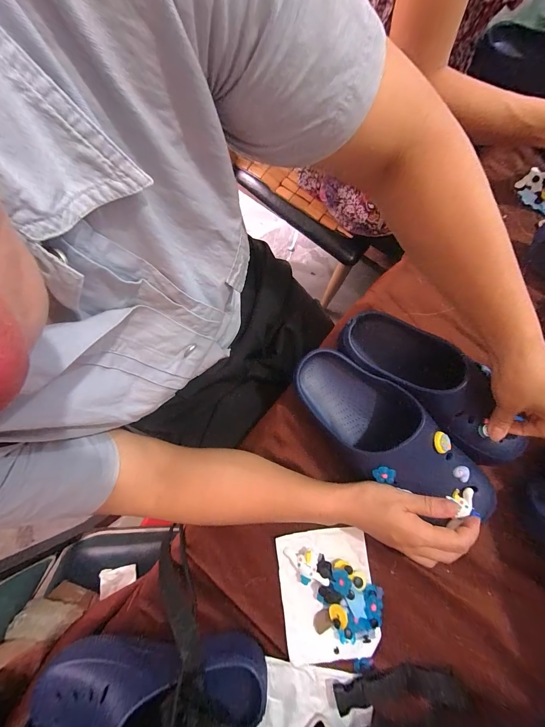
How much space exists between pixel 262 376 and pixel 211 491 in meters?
0.20

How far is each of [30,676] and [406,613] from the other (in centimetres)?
52.4

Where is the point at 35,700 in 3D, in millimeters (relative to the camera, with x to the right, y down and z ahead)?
(-266, 378, 314)

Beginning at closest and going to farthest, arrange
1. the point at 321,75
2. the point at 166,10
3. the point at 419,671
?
the point at 166,10 < the point at 321,75 < the point at 419,671

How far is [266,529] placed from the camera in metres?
0.38

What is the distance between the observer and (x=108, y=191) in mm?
144

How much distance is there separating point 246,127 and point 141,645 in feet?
1.78

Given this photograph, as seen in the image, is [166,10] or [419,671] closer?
[166,10]

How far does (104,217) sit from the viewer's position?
0.16 meters

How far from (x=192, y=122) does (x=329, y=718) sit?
0.60m

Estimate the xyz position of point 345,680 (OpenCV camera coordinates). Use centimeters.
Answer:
(8.9, 38.7, 34.1)

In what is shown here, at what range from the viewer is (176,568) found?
36.9 centimetres

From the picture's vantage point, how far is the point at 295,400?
410 mm

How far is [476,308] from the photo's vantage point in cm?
27.1

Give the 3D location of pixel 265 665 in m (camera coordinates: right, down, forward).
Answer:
(-0.008, 0.370, 0.343)

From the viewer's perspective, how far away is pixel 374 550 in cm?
37.1

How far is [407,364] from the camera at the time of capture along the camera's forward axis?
0.38 m

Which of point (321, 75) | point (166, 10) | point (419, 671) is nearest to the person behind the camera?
point (166, 10)

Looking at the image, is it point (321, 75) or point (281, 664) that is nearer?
point (321, 75)

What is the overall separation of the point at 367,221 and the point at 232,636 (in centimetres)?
71.8

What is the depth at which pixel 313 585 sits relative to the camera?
1.189ft

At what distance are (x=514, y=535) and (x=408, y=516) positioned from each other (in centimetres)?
19.2

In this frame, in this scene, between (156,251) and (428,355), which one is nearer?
(156,251)
